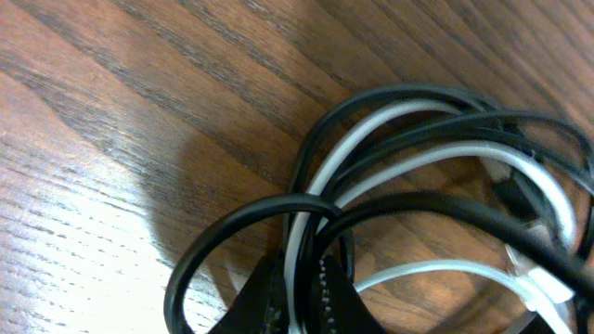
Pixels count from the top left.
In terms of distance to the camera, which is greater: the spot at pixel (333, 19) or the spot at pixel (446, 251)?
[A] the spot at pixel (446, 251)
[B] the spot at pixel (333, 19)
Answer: [A]
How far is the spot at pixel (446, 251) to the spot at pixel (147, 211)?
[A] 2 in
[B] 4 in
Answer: [B]
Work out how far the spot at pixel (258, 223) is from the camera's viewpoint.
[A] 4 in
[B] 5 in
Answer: [A]
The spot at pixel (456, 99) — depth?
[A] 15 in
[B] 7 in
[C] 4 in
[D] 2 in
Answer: [C]
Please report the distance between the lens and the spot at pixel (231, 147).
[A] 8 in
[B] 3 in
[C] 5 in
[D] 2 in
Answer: [B]
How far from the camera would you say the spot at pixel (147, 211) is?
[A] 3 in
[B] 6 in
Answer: [A]
